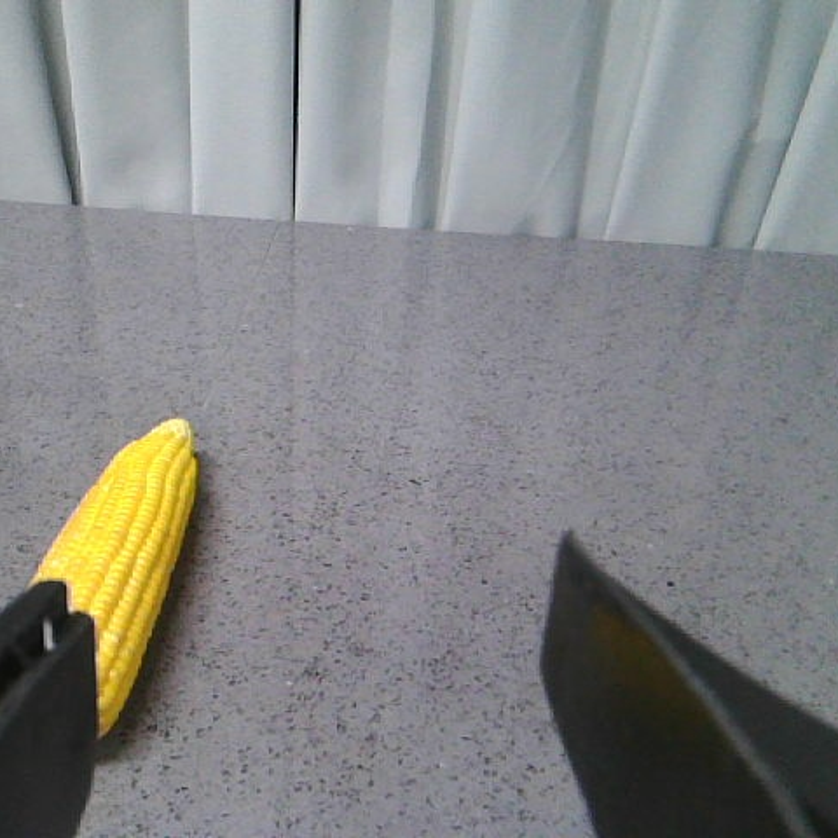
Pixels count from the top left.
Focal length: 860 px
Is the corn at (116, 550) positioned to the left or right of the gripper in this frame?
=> left
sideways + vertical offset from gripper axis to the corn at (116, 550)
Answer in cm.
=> left 7.5, then down 10.0
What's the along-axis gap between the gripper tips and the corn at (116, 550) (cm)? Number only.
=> 19.0
